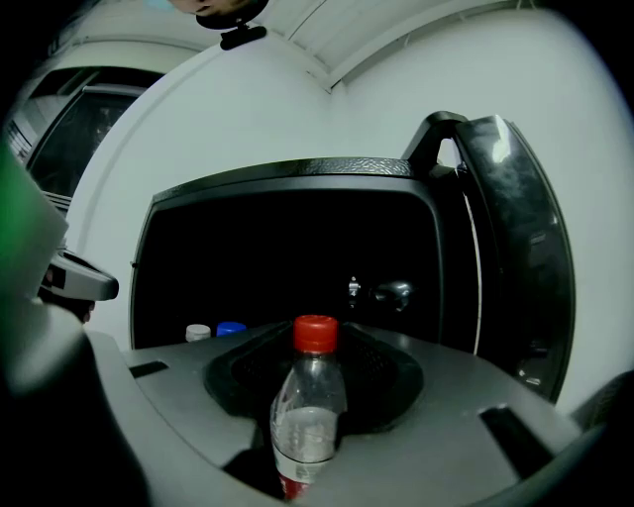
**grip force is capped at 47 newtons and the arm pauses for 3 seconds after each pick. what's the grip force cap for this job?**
the grip force is capped at 47 newtons.

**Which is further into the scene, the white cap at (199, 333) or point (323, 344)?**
The white cap at (199, 333).

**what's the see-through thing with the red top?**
it's a plastic bottle with a red cap.

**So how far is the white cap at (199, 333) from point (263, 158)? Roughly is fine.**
0.67 meters.

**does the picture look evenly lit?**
no, the walls are fairly bright while the edges and the big panel are very dark.

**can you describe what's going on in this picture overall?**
a wide, round-edged camera view looks over a grey surface toward a big black panel with a dark frame, with pale walls behind it. a clear plastic bottle stands near the camera, and a couple of caps poke up farther back. parts of the gripper show dark around the edges.

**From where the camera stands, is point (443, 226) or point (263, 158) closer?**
Point (443, 226).

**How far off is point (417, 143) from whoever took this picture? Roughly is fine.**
0.08 meters.

